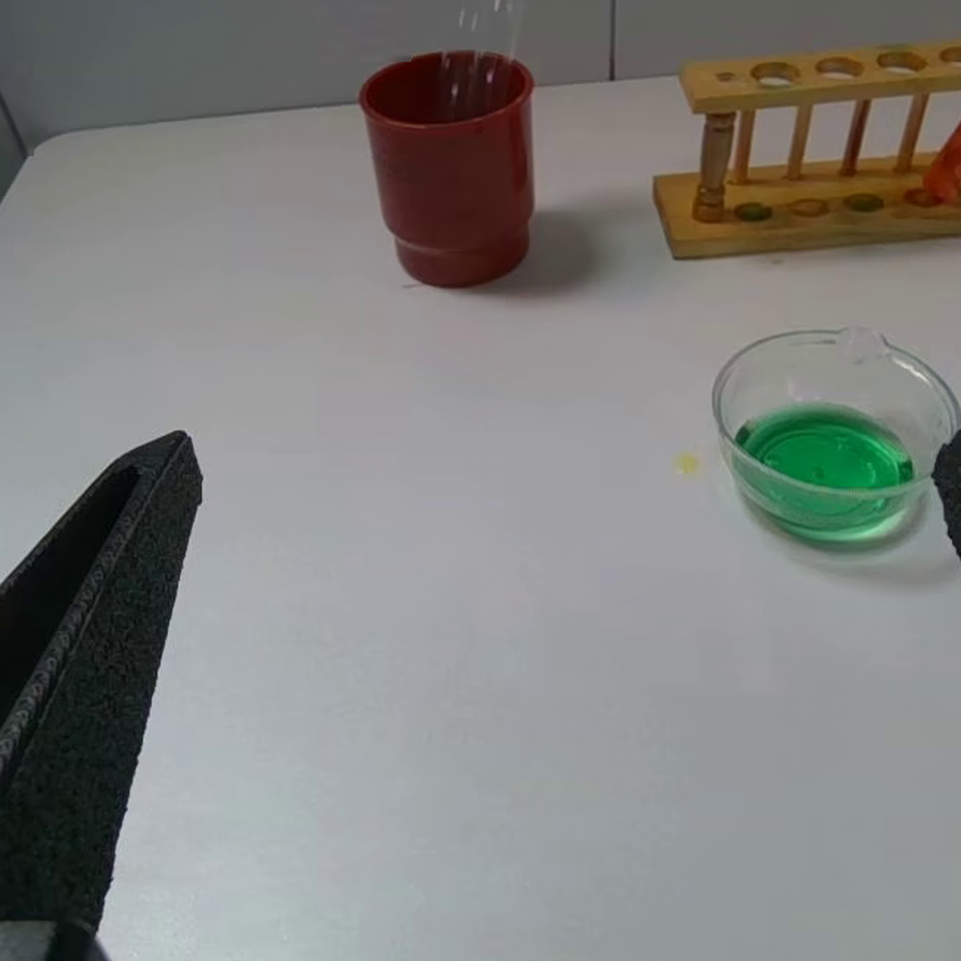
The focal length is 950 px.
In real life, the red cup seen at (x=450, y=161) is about 4.5 inches long.
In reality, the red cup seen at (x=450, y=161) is 2.9 inches wide.
